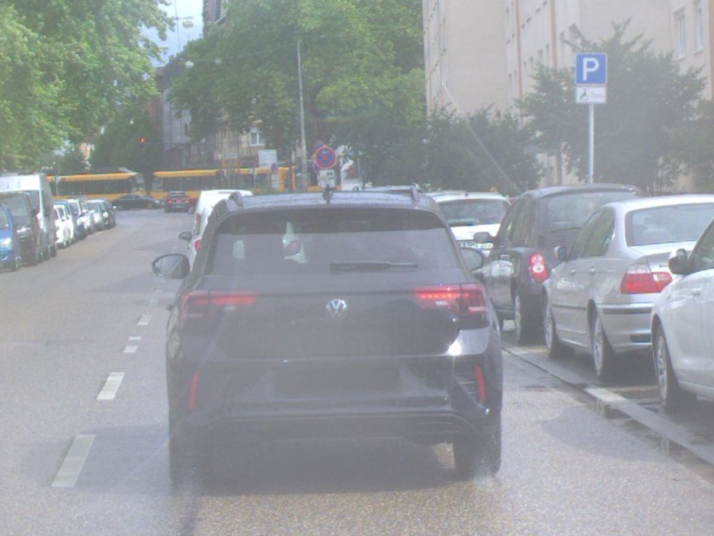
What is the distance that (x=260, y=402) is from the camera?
1260 centimetres

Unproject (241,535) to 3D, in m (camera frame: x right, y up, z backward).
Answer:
(-0.56, -1.29, -12.69)

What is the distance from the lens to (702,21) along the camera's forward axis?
242ft

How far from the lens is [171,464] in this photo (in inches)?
506

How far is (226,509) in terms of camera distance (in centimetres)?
1291

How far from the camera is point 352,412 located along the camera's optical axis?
12850mm

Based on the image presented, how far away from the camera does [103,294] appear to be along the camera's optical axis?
507 inches

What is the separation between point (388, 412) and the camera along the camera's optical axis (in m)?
12.9

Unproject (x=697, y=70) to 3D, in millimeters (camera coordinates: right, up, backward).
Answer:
(7864, 4527, -60138)

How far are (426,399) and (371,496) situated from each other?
0.62 metres

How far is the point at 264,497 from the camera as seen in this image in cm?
1325

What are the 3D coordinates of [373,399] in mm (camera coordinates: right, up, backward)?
(80, -642, -12838)

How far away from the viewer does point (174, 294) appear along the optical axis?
12895 millimetres
